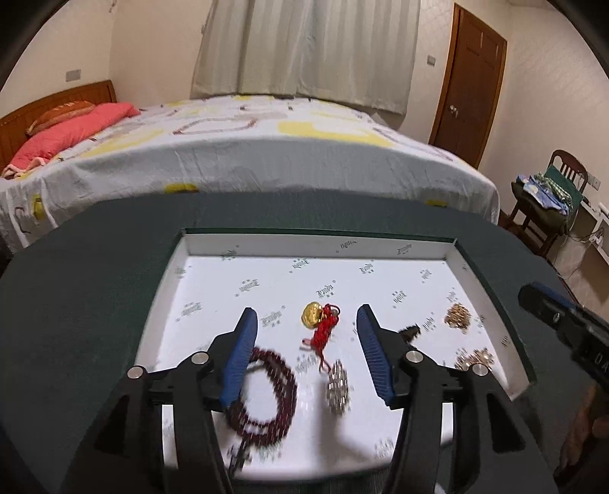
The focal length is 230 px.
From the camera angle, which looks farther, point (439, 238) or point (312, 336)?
point (439, 238)

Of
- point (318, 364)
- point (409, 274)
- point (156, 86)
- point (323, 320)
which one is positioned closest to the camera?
point (318, 364)

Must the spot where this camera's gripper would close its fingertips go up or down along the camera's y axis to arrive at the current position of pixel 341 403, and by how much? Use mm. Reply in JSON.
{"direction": "down", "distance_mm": 71}

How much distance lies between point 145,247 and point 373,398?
0.30m

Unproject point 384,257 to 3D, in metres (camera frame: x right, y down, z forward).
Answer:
(0.090, 0.004, 0.265)

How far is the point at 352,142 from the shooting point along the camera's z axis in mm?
419

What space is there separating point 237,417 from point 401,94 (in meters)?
2.09

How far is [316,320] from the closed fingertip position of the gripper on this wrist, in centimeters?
6.1

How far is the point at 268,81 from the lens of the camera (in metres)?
1.31

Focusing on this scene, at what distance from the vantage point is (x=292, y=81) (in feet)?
4.35

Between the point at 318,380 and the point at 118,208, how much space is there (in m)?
0.44

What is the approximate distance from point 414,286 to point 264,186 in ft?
1.05

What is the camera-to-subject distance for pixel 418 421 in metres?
0.05

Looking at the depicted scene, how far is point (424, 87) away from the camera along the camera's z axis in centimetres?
142.9

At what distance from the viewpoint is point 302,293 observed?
0.710ft

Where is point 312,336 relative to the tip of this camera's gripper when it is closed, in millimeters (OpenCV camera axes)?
(4, 32, 52)

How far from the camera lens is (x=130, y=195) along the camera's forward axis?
14.87 inches

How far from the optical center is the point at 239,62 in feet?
3.91

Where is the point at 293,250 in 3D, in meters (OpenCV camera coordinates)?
(-0.015, -0.003, 0.247)

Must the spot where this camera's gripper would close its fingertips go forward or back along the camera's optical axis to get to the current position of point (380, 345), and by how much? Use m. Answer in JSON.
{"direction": "back", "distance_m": 0.046}

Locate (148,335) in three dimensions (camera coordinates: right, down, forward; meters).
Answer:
(-0.120, 0.061, 0.138)

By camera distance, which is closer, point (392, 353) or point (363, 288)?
point (392, 353)

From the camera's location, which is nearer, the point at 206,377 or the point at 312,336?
the point at 206,377

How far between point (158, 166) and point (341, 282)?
0.42 meters

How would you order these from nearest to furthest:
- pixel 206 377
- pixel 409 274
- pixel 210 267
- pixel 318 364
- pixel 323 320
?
1. pixel 206 377
2. pixel 318 364
3. pixel 323 320
4. pixel 210 267
5. pixel 409 274

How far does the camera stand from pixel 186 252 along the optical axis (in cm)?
22.7

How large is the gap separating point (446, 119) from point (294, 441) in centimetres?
238.8
